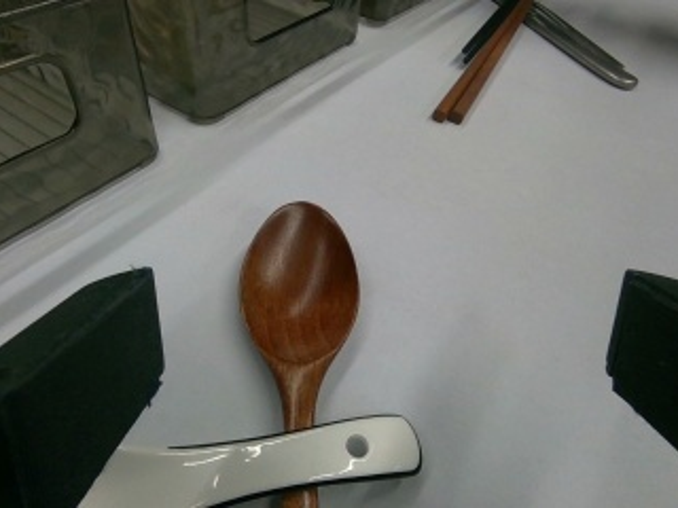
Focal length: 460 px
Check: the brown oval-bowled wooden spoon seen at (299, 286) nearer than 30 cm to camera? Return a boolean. True
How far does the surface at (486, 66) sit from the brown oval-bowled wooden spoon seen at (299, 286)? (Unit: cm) 22.9
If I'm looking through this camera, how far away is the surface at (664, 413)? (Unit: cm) 7.4
